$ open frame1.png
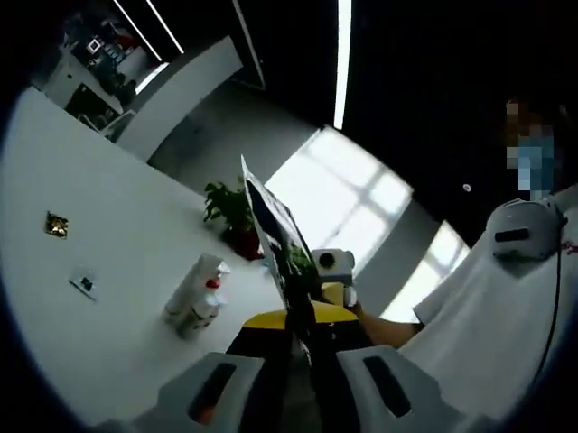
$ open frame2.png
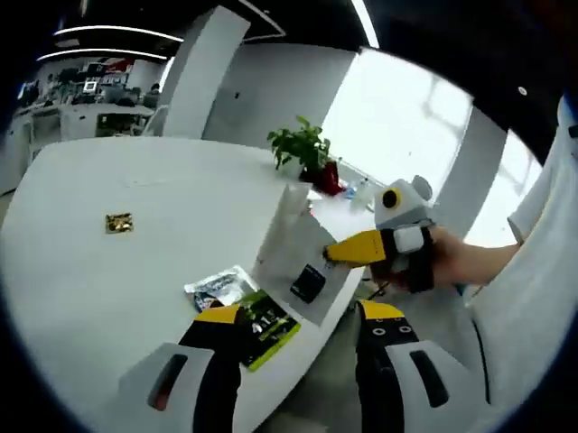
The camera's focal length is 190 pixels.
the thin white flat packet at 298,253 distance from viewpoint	0.13 metres.
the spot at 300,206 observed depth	0.31 metres.
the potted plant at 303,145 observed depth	0.97 metres.
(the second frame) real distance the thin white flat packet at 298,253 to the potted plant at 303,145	0.94 metres.
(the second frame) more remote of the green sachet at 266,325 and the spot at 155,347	The green sachet at 266,325.
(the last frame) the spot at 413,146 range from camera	1.86 metres.
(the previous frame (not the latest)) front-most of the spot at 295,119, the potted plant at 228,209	The potted plant at 228,209.
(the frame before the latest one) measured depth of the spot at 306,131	2.79 metres.
